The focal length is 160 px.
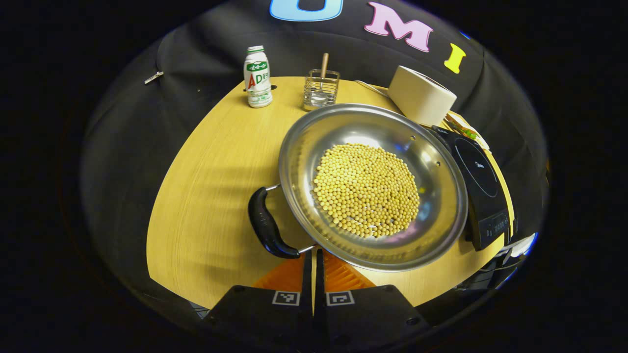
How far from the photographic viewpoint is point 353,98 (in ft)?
1.36

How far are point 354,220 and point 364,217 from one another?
0.048 ft

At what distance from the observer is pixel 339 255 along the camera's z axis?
0.361ft

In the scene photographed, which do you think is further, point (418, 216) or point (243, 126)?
point (243, 126)

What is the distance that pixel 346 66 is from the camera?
0.50 m

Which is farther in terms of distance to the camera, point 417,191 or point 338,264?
point 417,191

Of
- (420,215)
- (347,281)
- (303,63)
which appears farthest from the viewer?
(303,63)

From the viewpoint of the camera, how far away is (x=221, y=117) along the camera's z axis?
31.8 cm

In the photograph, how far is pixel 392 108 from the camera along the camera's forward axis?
41.8 centimetres

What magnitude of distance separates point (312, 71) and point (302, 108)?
121mm

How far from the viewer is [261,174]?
236mm

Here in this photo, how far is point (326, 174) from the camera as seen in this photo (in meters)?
0.22

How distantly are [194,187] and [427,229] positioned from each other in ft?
1.23

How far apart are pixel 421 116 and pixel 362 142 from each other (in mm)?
254

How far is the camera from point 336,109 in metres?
0.22

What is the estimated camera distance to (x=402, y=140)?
0.834 feet

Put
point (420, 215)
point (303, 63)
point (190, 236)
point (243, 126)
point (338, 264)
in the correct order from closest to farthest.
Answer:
point (338, 264), point (190, 236), point (420, 215), point (243, 126), point (303, 63)

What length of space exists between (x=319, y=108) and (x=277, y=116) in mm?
154

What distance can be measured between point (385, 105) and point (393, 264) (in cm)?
50.4

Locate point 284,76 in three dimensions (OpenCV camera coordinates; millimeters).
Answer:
(-125, -491, 518)

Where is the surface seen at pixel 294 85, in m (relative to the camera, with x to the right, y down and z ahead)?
(-0.070, -0.378, 0.456)

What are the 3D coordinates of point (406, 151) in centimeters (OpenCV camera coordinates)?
(17.6, -6.0, 25.7)

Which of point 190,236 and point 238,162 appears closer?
point 190,236
